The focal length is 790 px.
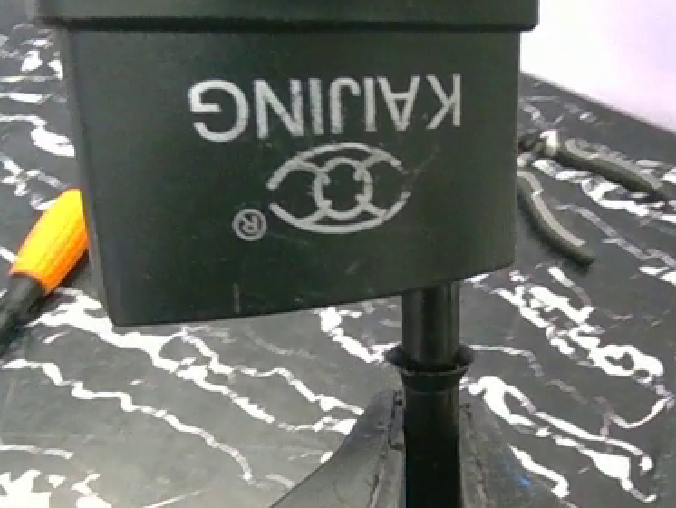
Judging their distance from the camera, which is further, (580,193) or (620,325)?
(580,193)

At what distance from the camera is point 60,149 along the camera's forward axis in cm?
51.7

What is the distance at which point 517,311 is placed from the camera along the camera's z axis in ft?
1.534

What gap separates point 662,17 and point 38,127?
1.545 ft

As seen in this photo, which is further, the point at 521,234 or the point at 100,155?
the point at 521,234

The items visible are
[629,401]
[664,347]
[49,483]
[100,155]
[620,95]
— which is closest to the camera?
[100,155]

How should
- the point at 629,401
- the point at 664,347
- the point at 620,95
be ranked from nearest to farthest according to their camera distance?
the point at 629,401 → the point at 664,347 → the point at 620,95

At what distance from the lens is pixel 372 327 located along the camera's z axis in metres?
0.445

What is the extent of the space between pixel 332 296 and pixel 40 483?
312 millimetres

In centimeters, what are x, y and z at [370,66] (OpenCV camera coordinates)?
(0.4, -2.0, 8.6)

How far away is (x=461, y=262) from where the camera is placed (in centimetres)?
9.6

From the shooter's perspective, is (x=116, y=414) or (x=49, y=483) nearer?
(x=49, y=483)

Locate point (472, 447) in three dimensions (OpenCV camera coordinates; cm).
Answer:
(1.9, 2.8, 11.0)

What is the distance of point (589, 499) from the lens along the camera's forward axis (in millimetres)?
381

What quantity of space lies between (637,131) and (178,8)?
0.617 m

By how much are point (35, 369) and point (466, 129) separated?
1.165ft

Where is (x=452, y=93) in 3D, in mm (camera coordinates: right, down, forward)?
(13, -18, 90)

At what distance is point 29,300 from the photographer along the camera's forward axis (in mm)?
416

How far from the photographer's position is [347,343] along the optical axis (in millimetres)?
434

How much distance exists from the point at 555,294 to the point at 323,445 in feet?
0.612

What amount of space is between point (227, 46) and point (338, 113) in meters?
0.013

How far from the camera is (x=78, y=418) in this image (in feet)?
1.260

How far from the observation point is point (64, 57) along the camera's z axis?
7.9 cm
